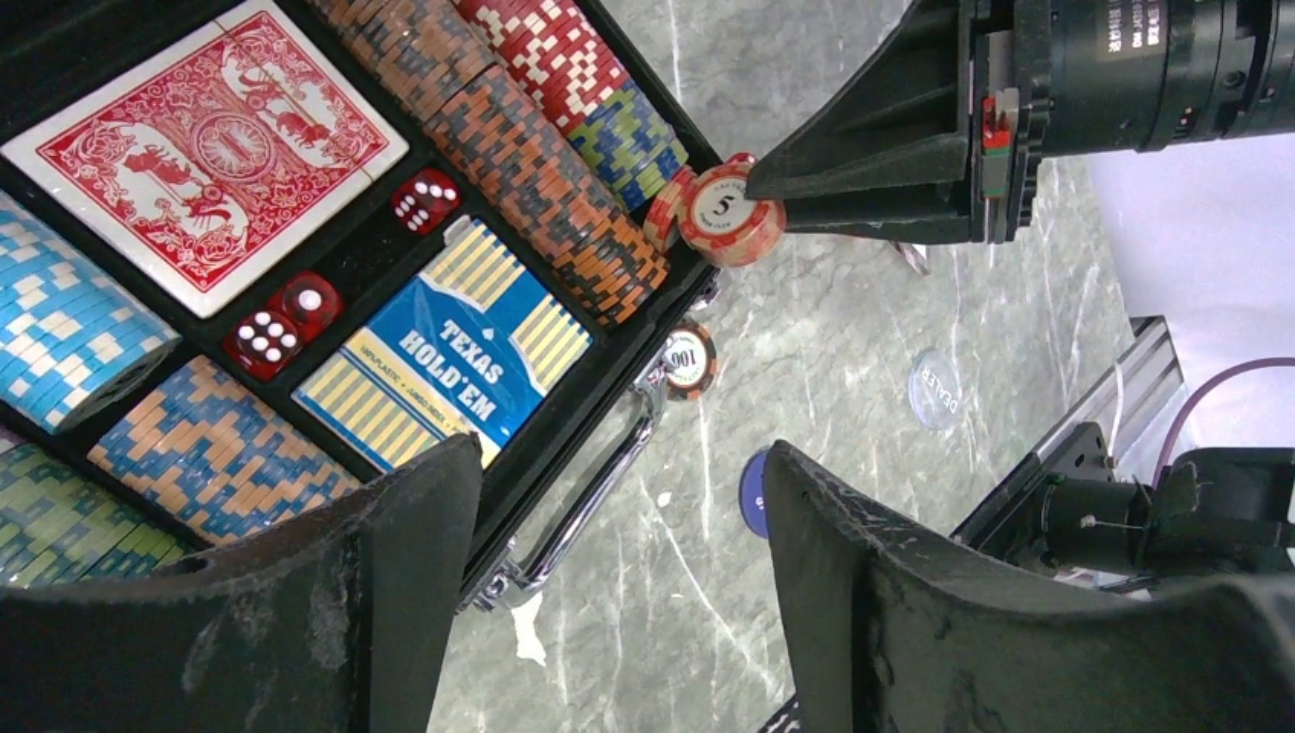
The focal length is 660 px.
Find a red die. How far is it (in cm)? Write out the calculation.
Location: (425, 199)
Endpoints: (401, 221), (448, 179)
Size in pixels = sqrt((448 - 401)**2 + (221 - 179)**2) = 63 px
True size ~ 2.3 cm
Distance from the camera = focal length * true size / size in pixels = 660 * 2.3 / 63 = 24.1 cm
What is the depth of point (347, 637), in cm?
8.4
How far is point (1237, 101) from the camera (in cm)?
20.7
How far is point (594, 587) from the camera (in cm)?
29.2
